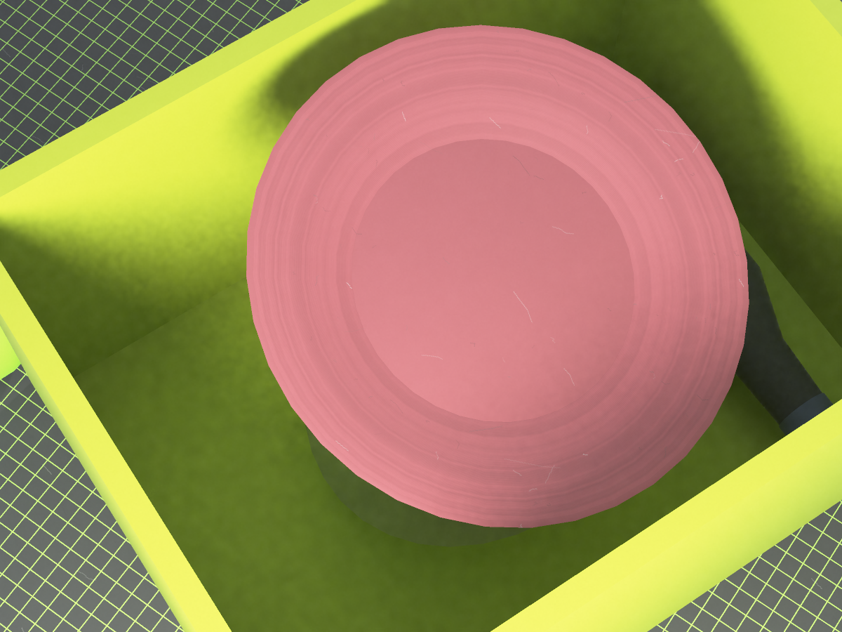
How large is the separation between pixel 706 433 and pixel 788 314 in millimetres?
87

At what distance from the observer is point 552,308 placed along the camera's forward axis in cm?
80.7

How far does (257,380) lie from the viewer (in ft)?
3.167

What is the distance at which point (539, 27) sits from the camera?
946 mm

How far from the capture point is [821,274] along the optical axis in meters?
0.951

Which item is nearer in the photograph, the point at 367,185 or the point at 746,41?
the point at 367,185

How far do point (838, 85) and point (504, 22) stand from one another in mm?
183

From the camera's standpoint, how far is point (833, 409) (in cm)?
73.3

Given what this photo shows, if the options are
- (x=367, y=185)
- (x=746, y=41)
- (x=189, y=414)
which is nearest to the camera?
(x=367, y=185)

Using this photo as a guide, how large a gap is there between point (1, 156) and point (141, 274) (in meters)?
0.165

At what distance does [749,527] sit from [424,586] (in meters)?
0.194

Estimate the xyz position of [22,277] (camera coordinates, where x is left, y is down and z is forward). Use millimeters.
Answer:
(191, -18, 837)

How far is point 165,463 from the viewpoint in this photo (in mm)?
946

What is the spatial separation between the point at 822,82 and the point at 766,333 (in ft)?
0.496

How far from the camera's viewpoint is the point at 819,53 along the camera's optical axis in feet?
2.717

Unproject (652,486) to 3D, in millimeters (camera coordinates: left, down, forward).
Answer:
(-125, 92, 945)

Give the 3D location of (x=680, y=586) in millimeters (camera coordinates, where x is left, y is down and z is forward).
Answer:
(-125, 130, 841)

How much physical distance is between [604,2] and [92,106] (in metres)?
0.308

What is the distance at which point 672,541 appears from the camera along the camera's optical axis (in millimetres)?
710

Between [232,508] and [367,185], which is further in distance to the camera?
[232,508]

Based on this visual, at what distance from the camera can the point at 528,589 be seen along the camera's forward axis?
92.2cm

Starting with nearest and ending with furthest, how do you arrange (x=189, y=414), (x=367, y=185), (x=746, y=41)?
1. (x=367, y=185)
2. (x=746, y=41)
3. (x=189, y=414)
